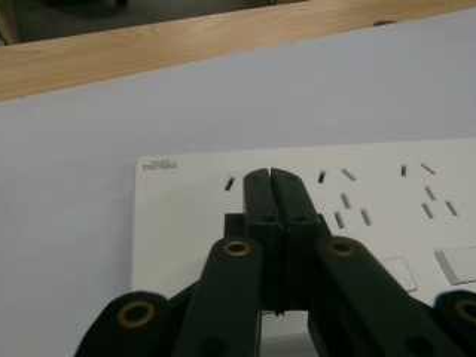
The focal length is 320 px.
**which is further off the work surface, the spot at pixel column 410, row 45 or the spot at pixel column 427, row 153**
The spot at pixel column 427, row 153 is higher.

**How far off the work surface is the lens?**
The camera is at 143 millimetres.

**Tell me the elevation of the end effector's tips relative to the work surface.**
The tips are 49 millimetres up.

